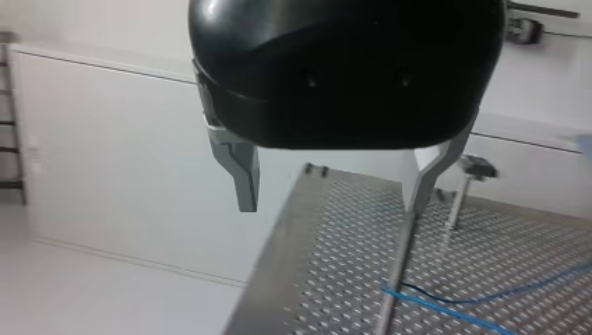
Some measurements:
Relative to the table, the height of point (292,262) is 0.0 cm.
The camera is 27.4 cm above the table.
